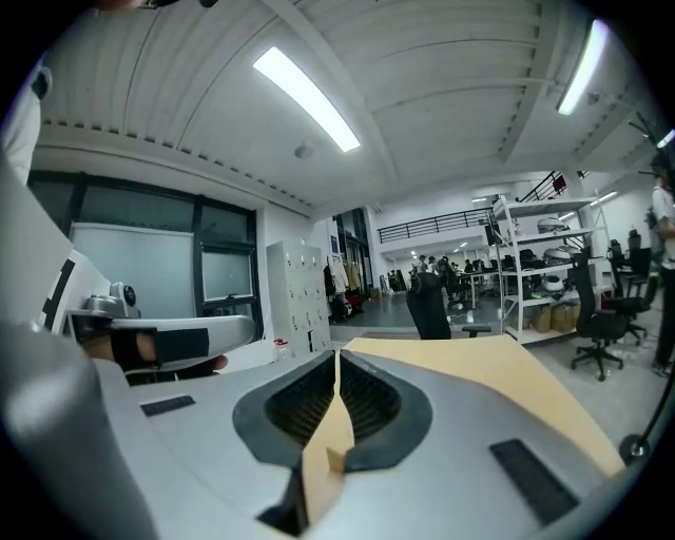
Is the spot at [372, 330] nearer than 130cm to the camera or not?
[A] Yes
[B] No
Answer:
[B]
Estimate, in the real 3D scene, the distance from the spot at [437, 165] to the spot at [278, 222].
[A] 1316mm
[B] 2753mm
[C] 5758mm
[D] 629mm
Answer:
[B]
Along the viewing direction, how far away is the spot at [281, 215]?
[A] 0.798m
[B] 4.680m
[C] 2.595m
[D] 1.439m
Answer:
[C]
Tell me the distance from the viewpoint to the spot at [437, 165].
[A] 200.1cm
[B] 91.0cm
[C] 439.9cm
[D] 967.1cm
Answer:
[A]
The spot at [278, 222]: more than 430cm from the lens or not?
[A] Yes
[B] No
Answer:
[B]
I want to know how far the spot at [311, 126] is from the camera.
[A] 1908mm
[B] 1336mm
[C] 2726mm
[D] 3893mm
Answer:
[B]
